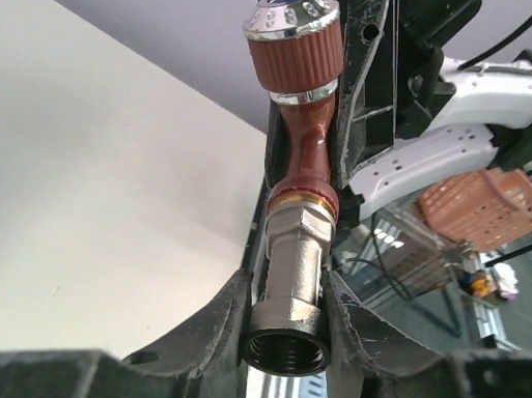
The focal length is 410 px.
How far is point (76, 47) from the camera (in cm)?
60.1
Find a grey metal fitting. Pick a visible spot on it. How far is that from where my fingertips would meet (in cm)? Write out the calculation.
Where the fingertips would meet: at (286, 281), depth ≈ 14.9 cm
Grey metal fitting: at (285, 343), depth ≈ 12.6 cm
Ahead = object depth − fingertip depth = 12.6 − 14.9 = -2.3 cm
Right of the fingertips ≈ 0.0 cm
Down from the fingertips ≈ 1.7 cm
Total distance = √(ahead² + right² + down²) = √((-2.3)² + 0.0² + 1.7²) = 2.9 cm
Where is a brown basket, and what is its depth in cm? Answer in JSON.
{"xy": [486, 208], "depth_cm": 84.7}
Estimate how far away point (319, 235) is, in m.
0.137
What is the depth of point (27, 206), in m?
0.421
